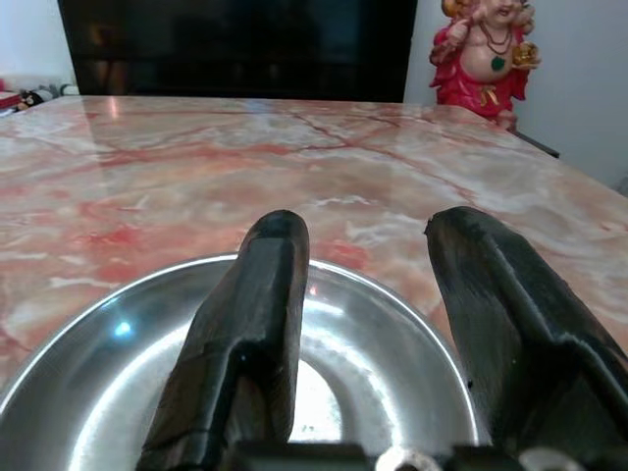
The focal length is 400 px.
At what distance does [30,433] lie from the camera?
0.526 ft

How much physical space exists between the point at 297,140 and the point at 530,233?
0.343m

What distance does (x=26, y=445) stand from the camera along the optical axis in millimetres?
156

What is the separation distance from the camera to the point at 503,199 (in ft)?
1.415

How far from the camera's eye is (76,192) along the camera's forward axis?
1.334 feet

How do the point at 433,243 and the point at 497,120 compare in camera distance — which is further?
the point at 497,120

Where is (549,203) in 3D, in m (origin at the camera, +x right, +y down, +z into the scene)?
(0.261, -0.031, 0.426)

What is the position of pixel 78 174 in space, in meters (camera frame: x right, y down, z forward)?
(-0.266, -0.066, 0.448)

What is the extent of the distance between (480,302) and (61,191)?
1.466ft

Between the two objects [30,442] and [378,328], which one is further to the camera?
[378,328]

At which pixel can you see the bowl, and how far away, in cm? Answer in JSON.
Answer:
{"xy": [108, 373], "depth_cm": 19.5}

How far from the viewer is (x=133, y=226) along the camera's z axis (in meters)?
0.349

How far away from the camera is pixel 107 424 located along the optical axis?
0.178 metres

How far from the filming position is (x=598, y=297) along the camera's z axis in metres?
0.286

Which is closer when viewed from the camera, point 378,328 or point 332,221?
point 378,328

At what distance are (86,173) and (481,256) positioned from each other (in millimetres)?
482

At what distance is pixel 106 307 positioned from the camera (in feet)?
0.687

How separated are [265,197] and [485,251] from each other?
0.346 meters
